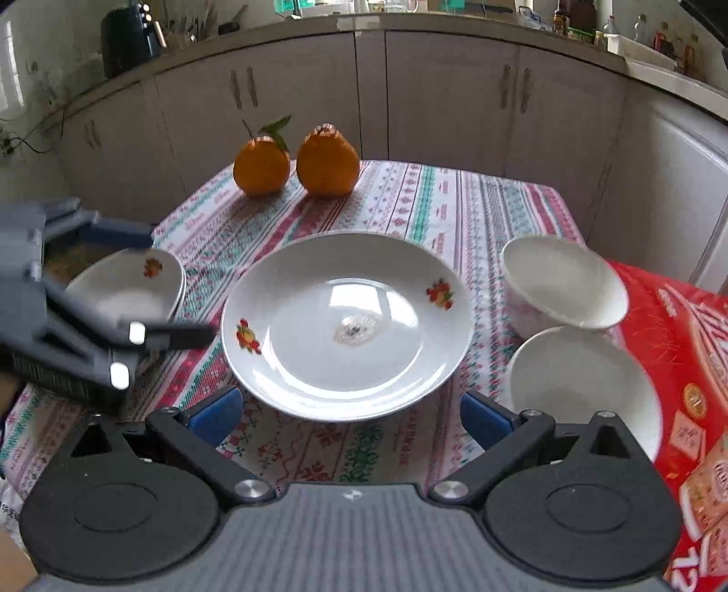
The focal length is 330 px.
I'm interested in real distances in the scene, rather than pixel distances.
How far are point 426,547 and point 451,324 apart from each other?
0.216 m

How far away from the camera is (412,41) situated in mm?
714

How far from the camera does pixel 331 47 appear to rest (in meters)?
0.762

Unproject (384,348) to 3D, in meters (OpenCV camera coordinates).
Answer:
(0.024, 0.027, 0.253)

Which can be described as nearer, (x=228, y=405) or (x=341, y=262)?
(x=228, y=405)

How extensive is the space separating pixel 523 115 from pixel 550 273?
83.3cm

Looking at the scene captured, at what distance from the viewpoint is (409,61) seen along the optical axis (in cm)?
76.2

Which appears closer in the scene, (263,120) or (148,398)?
(148,398)

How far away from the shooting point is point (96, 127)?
98.4cm

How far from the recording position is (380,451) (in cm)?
19.9

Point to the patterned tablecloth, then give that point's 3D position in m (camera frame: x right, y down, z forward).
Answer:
[455, 205], at (0.137, -0.142, 0.421)

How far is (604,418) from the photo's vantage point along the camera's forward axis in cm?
7.6

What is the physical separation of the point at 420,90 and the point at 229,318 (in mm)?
924

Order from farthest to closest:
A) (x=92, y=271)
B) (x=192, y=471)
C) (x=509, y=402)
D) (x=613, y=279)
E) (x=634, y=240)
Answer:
(x=634, y=240) → (x=92, y=271) → (x=613, y=279) → (x=509, y=402) → (x=192, y=471)

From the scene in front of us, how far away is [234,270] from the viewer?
32.7 centimetres

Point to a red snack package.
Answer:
(686, 378)

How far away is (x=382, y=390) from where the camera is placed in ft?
0.723

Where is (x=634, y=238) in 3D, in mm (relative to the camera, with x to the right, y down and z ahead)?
(786, -206, 685)

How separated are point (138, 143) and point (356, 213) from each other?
122.6 cm
